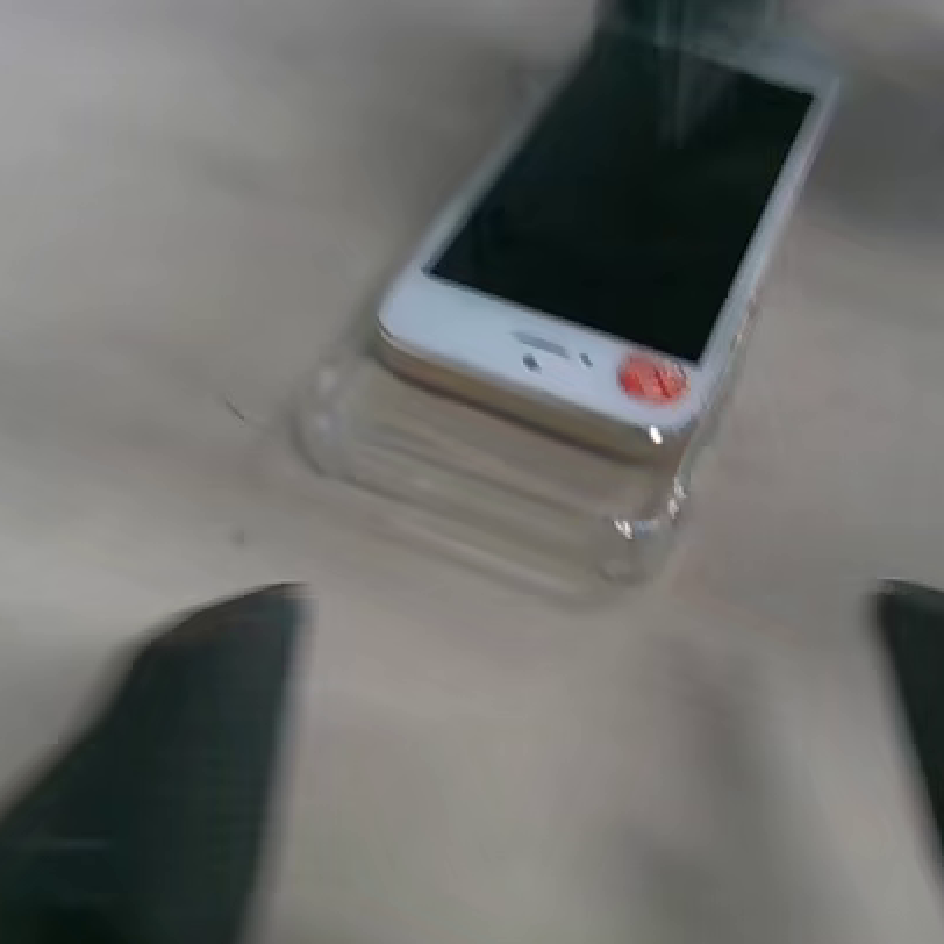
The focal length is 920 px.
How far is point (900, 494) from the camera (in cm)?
14.4
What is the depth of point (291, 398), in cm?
14.1
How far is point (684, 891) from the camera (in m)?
0.10
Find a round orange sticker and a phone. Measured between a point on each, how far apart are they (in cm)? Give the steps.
Round orange sticker: pixel (647, 377), depth ≈ 13.9 cm
Phone: pixel (575, 301), depth ≈ 14.8 cm
Difference across the image ≈ 1.8 cm
Depth difference = 14.8 − 13.9 = 0.9 cm
Distance = √(difference across the image² + depth difference²) = √(1.8² + 0.9²) = 2.0 cm
